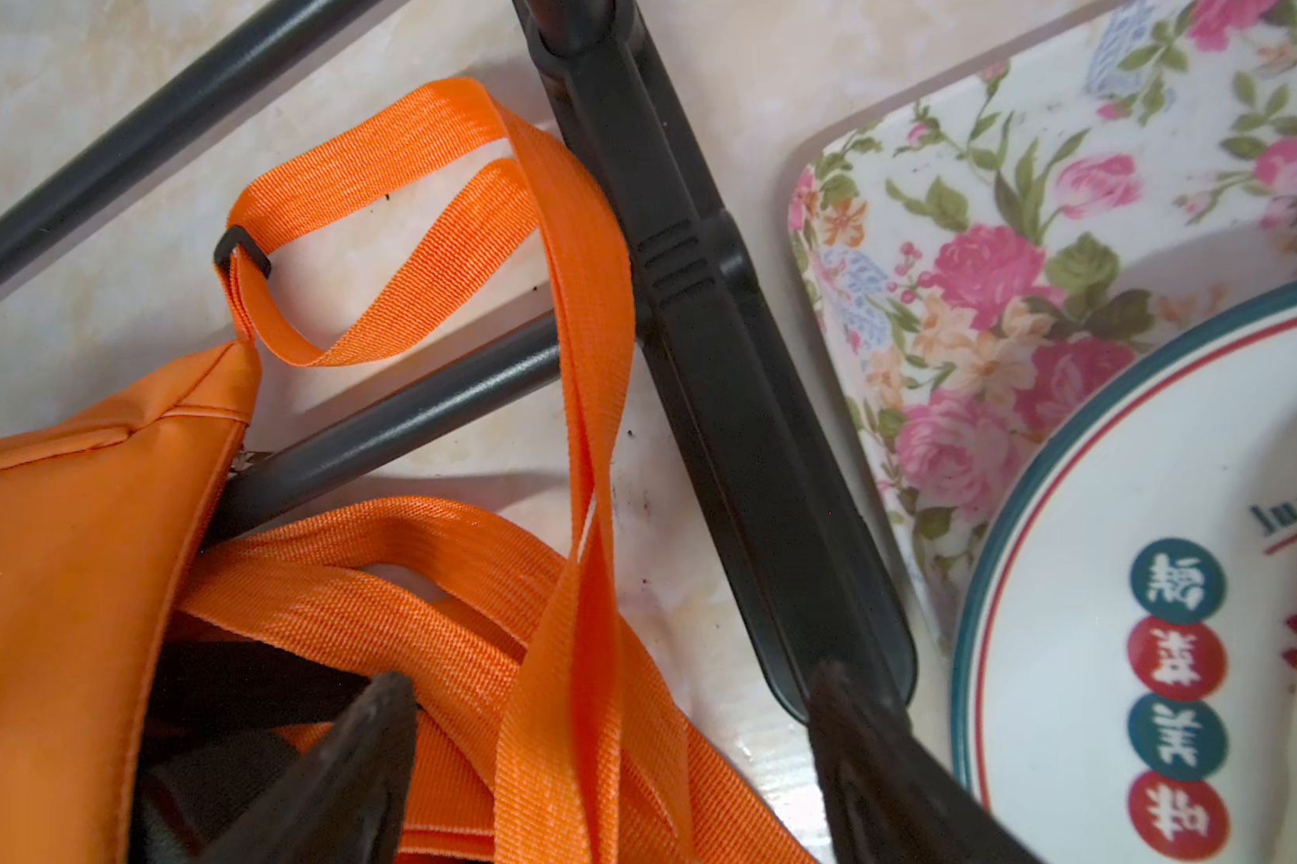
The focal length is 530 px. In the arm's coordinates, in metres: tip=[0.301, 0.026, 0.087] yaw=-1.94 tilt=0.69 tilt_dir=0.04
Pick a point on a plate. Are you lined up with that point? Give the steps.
Plate: pixel (1182, 517)
Where the gripper would land if lowered straight down: (704, 611)
Offset right in the image ≈ 0.117 m
Offset up in the image ≈ 0.029 m
Image right, in the arm's axes = (cos(yaw), sin(yaw)) = (cos(-1.94), sin(-1.94)) = (-0.361, -0.933)
Image up, in the arm's axes = (-sin(yaw), cos(yaw)) = (0.933, -0.361)
Move = offset right × image right + offset up × image up = 0.117 × (-0.361, -0.933) + 0.029 × (0.933, -0.361) = (-0.015, -0.120) m
Goal = tip + move = (0.301, 0.026) + (-0.015, -0.120) = (0.286, -0.094) m
Distance to move = √((-0.015)² + (-0.120)²) = 0.121 m
Lined up (within 0.02 m)? 0.121 ≥ 0.02, so no
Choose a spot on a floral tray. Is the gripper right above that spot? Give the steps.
Floral tray: pixel (979, 272)
Where the gripper would land if lowered straight down: (704, 611)
Offset right in the image ≈ 0.083 m
Offset up in the image ≈ 0.094 m
Image right, in the arm's axes = (cos(yaw), sin(yaw)) = (cos(-1.94), sin(-1.94)) = (-0.361, -0.933)
Image up, in the arm's axes = (-sin(yaw), cos(yaw)) = (0.933, -0.361)
Move = offset right × image right + offset up × image up = 0.083 × (-0.361, -0.933) + 0.094 × (0.933, -0.361) = (0.058, -0.111) m
Goal = tip + move = (0.301, 0.026) + (0.058, -0.111) = (0.359, -0.085) m
Distance to move = √(0.058² + (-0.111)²) = 0.125 m
Lined up (within 0.02 m)? 0.125 ≥ 0.02, so no
